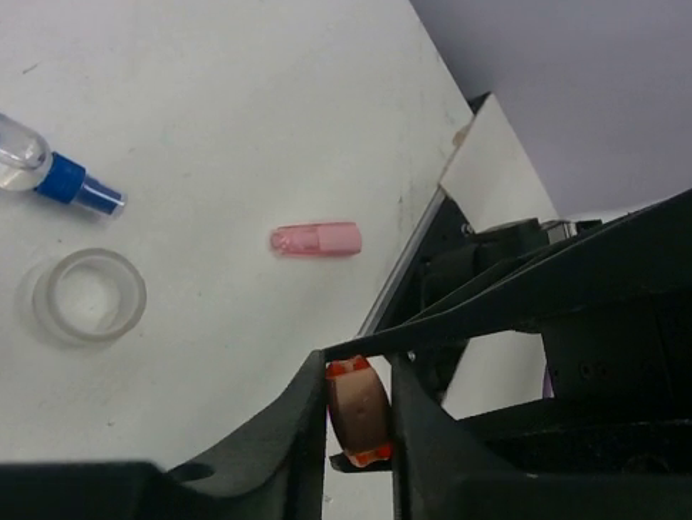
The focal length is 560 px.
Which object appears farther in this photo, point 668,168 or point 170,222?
point 668,168

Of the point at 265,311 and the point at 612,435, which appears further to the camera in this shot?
the point at 265,311

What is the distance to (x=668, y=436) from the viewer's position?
0.374 feet

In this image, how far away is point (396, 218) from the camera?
51.8 cm

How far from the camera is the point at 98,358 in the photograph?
0.307 meters

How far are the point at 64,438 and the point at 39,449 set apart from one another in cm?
1.2

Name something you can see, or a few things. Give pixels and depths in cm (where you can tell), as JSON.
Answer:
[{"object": "blue-capped tube", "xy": [2, 156], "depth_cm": 27.1}, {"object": "clear tape ring", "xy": [90, 295]}]

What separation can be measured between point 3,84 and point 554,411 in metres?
0.312

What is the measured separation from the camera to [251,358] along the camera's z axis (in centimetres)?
37.5

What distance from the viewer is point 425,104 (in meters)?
0.592

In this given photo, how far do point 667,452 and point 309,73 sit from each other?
16.57 inches

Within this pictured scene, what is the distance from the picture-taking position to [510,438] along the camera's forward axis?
12.9 cm

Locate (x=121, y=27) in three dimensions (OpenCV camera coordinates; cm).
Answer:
(-13.7, -14.2, 35.9)

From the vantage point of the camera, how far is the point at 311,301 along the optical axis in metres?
0.423

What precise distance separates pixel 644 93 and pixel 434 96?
23.9cm

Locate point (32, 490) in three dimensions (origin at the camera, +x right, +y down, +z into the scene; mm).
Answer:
(-22, 17, 40)

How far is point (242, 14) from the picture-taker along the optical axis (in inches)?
17.01

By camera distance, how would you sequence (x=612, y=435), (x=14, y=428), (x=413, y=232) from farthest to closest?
(x=413, y=232) → (x=14, y=428) → (x=612, y=435)
